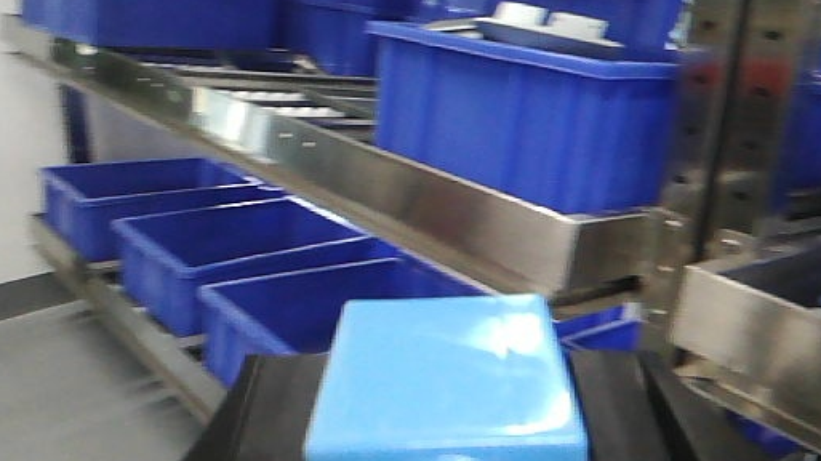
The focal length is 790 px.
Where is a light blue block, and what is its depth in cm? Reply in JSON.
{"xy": [448, 400], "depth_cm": 9.3}
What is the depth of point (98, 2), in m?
1.53
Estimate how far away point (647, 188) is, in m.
0.86
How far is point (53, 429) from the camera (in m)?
1.83
